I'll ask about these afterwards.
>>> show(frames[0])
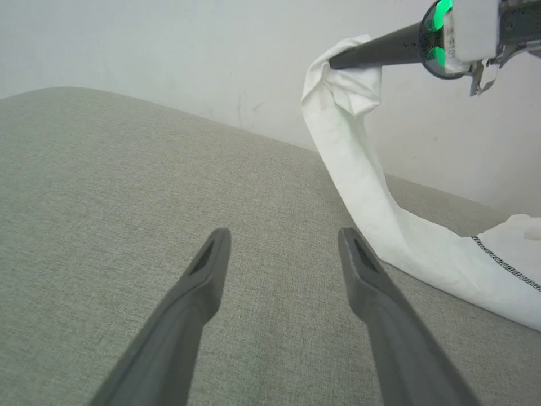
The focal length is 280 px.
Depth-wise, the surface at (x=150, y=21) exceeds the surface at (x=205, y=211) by 10.1 inches.
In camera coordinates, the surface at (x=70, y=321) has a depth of 6.5 inches.
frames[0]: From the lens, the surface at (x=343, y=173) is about 9.5 inches away.
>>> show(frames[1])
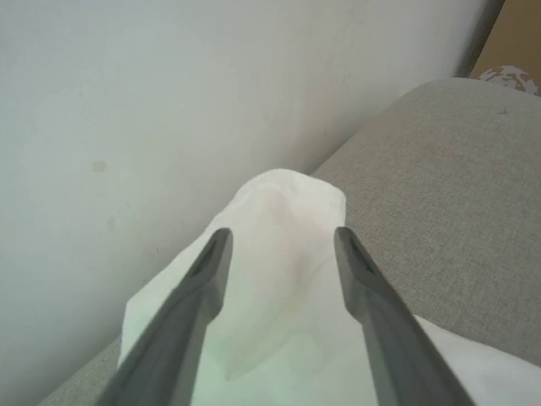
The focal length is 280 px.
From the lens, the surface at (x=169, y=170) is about 9.0 inches away.
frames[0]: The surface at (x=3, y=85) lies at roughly 25.6 inches from the camera.
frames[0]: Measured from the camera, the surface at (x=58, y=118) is 13.3 inches away.
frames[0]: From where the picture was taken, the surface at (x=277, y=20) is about 18.1 inches away.
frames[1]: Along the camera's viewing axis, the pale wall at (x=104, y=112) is 6.9 inches out.
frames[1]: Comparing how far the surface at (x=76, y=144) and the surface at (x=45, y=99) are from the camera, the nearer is the surface at (x=45, y=99).
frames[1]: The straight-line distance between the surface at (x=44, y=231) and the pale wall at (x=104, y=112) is 3.6 inches.
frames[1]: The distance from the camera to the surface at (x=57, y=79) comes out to 5.9 inches.
